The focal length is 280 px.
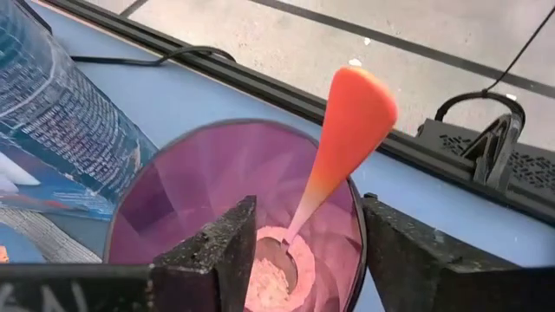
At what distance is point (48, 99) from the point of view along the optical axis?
0.430ft

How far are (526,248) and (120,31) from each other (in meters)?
0.50

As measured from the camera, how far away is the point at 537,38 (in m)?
1.40

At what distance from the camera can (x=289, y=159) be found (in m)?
0.12

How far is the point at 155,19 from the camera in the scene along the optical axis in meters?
1.70

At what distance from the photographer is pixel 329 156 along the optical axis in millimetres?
92

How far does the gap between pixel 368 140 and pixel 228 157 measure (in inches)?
2.63

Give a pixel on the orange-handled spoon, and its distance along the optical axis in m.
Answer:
(334, 156), 0.090 m

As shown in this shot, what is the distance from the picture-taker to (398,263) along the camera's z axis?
7.5 cm

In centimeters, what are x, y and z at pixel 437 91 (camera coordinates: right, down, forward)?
(74.5, -30.9, 130.7)

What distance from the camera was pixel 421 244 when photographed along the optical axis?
0.07 m

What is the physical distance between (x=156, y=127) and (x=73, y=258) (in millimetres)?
144

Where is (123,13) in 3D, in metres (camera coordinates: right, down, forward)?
(-0.969, -0.901, 1.739)

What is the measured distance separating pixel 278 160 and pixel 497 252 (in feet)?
0.70

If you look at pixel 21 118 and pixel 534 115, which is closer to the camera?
pixel 21 118

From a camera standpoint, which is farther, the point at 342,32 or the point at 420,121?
the point at 342,32

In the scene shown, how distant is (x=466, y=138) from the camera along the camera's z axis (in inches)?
22.63

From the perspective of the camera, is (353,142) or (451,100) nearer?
(353,142)
